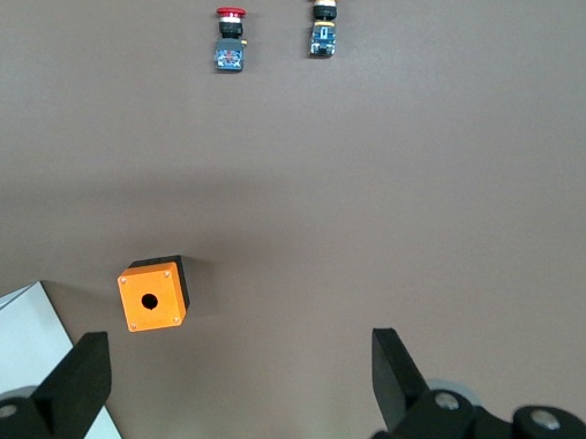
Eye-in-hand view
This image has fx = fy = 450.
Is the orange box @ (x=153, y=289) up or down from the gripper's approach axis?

down

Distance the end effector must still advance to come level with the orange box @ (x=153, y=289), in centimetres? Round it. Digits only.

40

